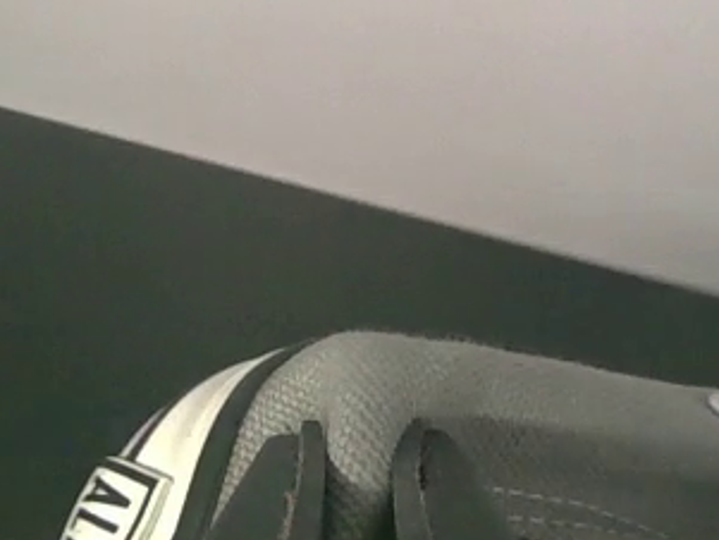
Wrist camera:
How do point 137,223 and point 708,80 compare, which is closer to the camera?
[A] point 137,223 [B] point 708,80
B
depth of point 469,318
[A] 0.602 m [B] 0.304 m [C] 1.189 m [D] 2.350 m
A
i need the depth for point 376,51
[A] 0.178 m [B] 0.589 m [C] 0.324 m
B
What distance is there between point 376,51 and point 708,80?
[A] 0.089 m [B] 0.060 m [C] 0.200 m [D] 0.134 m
C
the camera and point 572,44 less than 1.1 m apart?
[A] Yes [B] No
A
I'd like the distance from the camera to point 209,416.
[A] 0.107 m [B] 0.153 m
A
